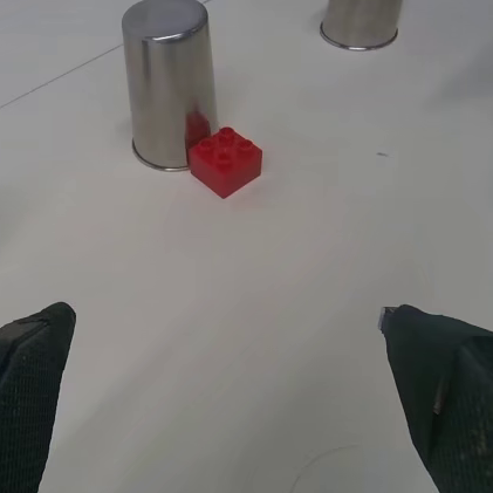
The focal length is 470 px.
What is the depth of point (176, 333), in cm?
22.5
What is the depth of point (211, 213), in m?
0.268
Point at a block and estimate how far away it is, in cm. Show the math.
Pixel: (226, 162)
Opposite edges: (199, 179), (252, 143)
Size in pixels = √((252 − 199)² + (179 − 143)²) = 64 px
Actual size ≈ 3.8 cm
Depth = focal length × actual size ÷ size in pixels = 470 × 3.8 ÷ 64 = 27.9 cm
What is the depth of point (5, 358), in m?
0.070
